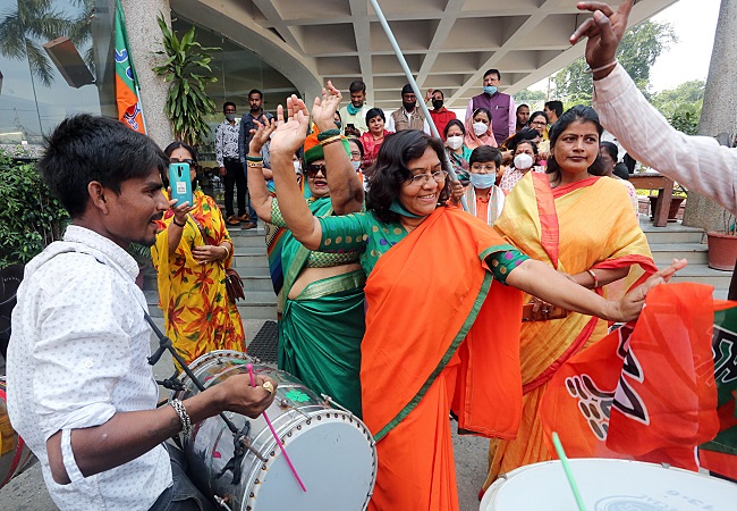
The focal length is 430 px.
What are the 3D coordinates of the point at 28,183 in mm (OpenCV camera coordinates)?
(-3183, -675, 4012)

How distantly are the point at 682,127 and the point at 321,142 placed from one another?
9.37 meters

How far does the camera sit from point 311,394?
1419mm

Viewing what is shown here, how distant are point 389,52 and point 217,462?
12330 mm

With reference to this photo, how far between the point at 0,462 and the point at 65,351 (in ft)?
3.23

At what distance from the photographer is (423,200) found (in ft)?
5.64

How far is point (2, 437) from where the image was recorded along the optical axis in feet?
4.66

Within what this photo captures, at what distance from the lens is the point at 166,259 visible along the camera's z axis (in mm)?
2666

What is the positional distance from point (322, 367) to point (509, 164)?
412 centimetres

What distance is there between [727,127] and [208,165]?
29.4 feet

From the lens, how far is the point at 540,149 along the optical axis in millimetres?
5305

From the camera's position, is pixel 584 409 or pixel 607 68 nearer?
pixel 607 68

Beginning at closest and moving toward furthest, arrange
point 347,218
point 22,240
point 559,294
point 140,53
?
1. point 559,294
2. point 347,218
3. point 22,240
4. point 140,53

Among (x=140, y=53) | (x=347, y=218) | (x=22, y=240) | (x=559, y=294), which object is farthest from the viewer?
(x=140, y=53)

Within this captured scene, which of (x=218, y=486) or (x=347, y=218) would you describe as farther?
(x=347, y=218)

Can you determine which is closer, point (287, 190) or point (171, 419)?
point (171, 419)

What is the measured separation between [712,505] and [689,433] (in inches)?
12.7

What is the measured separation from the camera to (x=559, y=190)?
214cm

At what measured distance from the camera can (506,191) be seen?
434 centimetres

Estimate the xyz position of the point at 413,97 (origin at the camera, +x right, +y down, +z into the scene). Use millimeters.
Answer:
(641, -2265, 6129)

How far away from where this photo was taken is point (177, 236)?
101 inches

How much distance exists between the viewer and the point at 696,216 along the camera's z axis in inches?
247

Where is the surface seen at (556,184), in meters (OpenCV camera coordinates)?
(0.98, -0.37, 2.24)
